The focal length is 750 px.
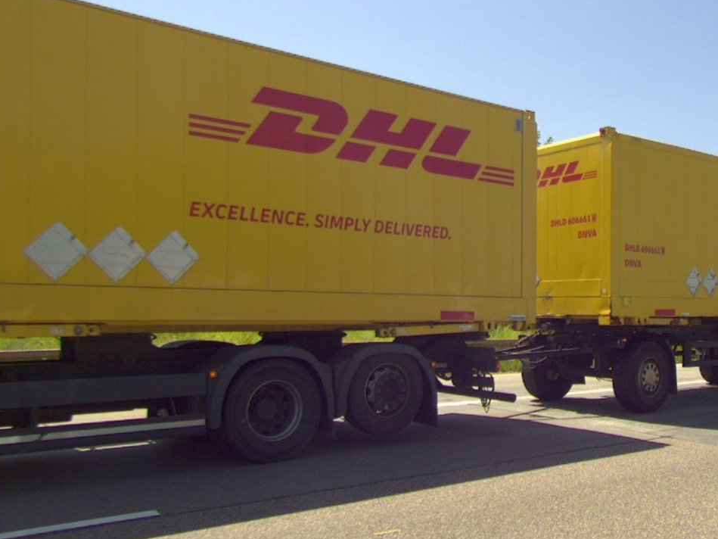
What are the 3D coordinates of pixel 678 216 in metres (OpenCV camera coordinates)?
(4.87, -0.80, 10.96)

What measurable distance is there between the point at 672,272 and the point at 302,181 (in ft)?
20.3

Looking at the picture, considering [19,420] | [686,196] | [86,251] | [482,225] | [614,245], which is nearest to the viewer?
[86,251]

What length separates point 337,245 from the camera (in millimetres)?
8013

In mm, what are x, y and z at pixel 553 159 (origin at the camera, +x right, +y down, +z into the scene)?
(3005, -1651, 11406)

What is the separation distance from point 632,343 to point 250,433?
6.15 metres

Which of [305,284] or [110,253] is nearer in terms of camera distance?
[110,253]

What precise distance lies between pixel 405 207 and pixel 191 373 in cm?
280

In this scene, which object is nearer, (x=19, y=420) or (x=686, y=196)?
(x=19, y=420)

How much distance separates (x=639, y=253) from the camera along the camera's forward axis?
10.5 metres

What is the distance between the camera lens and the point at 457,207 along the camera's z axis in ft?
29.0

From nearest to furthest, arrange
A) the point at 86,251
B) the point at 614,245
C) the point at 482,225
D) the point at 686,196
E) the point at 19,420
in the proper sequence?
the point at 86,251, the point at 19,420, the point at 482,225, the point at 614,245, the point at 686,196

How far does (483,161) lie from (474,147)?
19cm

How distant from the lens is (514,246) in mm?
9269

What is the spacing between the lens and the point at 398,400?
27.5ft

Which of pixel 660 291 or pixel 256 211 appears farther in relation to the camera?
pixel 660 291

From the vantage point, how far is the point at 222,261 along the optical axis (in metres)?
7.41

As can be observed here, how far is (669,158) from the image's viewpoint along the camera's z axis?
10.9 m

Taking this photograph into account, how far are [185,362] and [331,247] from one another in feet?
6.06

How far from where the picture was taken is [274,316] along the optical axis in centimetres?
764

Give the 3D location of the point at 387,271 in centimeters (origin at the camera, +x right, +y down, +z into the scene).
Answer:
(32, 2, 832)

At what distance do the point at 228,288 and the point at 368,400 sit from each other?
1.95 meters

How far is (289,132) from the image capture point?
7798 mm
